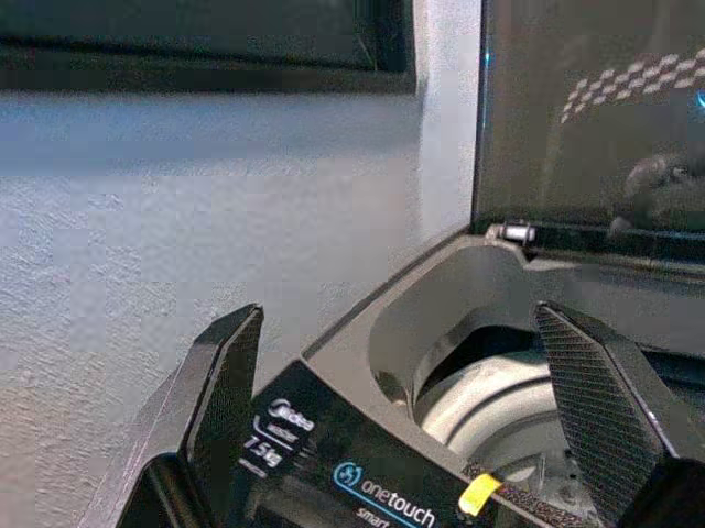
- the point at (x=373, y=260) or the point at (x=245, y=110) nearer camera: the point at (x=245, y=110)
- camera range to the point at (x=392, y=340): 360 millimetres
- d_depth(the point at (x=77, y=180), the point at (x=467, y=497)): 130 millimetres
